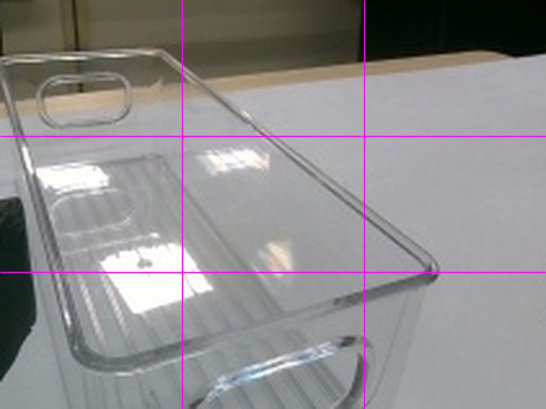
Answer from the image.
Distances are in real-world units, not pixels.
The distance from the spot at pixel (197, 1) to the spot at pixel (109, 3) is 28.0 cm.
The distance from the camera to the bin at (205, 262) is 27.9 cm.
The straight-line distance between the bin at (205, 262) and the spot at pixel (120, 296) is 4.6 cm.
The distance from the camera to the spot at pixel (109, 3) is 152.4 cm.
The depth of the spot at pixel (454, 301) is 26.8 cm.
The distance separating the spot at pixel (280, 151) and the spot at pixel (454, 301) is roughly 11.4 cm.
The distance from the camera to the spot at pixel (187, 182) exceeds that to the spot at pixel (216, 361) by 20.1 cm.
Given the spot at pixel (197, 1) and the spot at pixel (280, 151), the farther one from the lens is the spot at pixel (197, 1).
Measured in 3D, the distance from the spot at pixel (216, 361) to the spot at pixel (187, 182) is 21.0 cm.
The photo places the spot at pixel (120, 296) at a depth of 25.3 cm.
